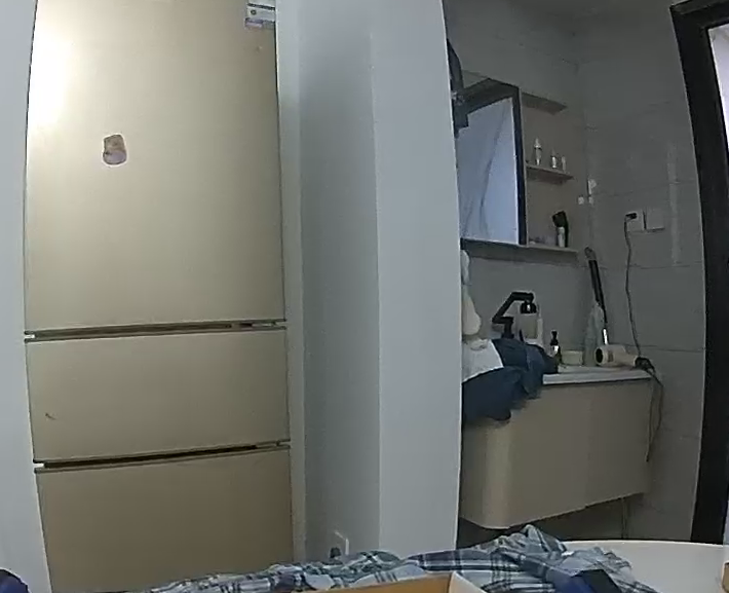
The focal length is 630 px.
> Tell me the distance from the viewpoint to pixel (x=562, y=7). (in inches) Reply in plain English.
From the lens, pixel (x=562, y=7) is about 94.3 in away.
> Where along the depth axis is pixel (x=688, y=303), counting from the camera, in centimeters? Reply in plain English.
The estimated depth of pixel (x=688, y=303) from the camera is 202.1 cm.
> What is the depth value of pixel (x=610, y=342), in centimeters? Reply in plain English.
The range from the camera to pixel (x=610, y=342) is 229.4 cm.
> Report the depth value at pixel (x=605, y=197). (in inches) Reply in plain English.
Along the camera's viewing axis, pixel (x=605, y=197) is 92.5 in out.
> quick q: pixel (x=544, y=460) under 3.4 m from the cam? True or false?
True
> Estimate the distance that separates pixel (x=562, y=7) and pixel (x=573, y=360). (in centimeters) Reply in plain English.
The straight-line distance between pixel (x=562, y=7) and pixel (x=573, y=360) is 146.6 cm.
